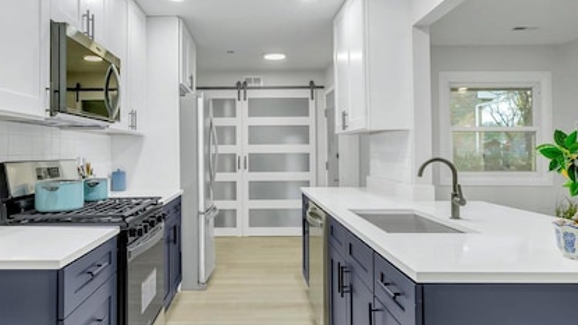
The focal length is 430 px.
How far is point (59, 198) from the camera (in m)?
2.29
